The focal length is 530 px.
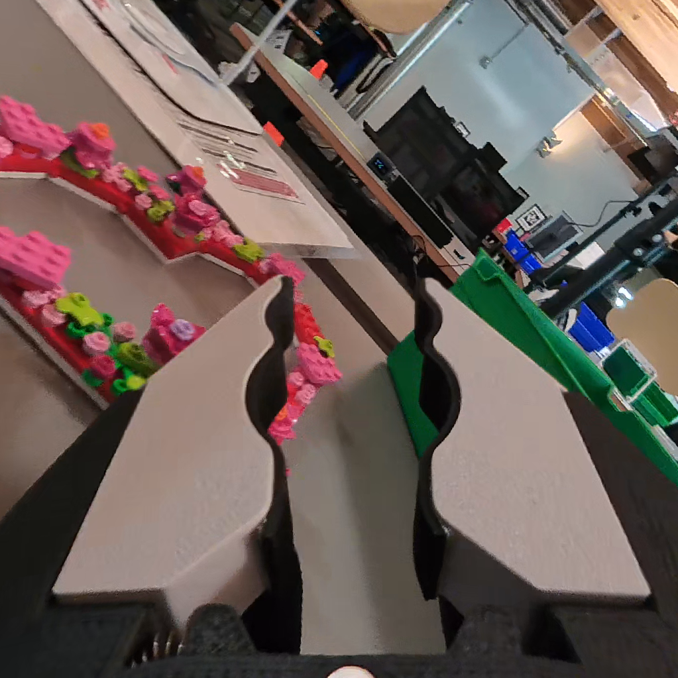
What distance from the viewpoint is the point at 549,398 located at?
3.61 inches

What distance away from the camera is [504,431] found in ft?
0.279

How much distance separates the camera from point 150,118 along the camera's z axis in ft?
1.177

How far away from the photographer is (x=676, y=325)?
1576 millimetres

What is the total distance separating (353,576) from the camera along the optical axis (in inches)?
8.21

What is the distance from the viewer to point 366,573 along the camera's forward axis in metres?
0.216

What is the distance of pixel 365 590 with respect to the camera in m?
0.209

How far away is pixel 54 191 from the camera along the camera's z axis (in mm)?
231

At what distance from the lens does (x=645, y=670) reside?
55 mm
